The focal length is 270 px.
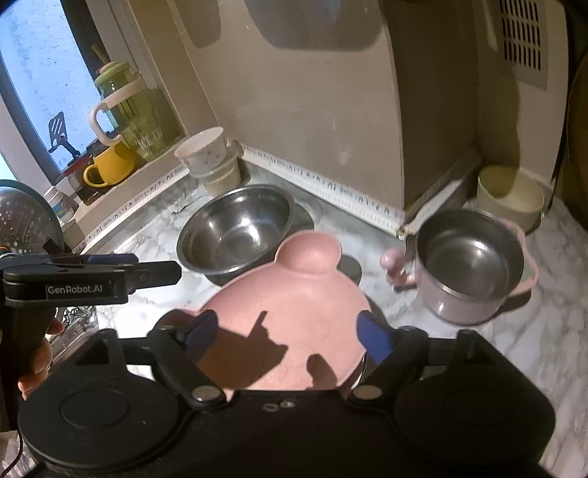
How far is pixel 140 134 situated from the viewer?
1.648 ft

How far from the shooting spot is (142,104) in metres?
0.475

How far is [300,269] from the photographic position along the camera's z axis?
313 millimetres

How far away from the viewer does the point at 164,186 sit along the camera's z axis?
582 mm

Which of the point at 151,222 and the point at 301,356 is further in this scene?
the point at 151,222

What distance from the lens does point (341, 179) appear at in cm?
35.7

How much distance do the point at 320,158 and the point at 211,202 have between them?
0.688 feet

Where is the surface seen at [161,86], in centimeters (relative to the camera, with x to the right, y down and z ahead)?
(-29.0, -36.9, 49.4)

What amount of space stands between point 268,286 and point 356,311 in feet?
0.335

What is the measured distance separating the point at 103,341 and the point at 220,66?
487 millimetres

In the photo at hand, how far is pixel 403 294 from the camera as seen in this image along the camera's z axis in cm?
31.0

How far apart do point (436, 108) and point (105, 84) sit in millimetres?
608

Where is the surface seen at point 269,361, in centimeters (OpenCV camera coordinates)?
(-2.0, 11.7, 26.8)

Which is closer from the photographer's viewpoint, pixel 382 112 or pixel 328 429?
pixel 328 429

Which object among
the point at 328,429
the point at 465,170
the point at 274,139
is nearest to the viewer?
the point at 328,429

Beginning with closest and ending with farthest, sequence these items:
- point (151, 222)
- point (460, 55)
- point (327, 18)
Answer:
1. point (327, 18)
2. point (460, 55)
3. point (151, 222)

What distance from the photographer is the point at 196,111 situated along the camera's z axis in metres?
0.546

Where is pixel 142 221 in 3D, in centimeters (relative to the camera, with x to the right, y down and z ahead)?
(-34.6, -6.5, 58.1)

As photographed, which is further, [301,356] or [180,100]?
[180,100]

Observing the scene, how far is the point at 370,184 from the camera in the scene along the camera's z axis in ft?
1.025

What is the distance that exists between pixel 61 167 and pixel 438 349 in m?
0.784

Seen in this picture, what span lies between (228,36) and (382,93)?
0.273 meters

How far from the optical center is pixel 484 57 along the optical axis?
245 millimetres
